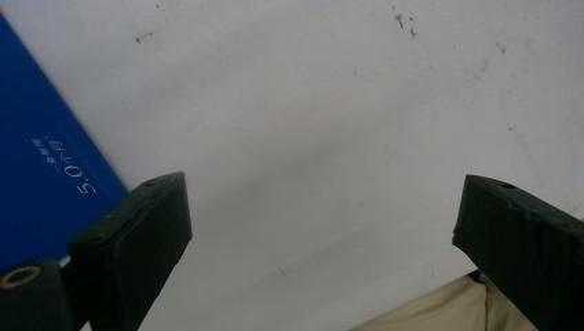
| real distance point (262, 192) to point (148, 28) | 11.4 cm. |
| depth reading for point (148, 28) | 16.6 cm. |
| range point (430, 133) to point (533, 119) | 6.2 cm. |
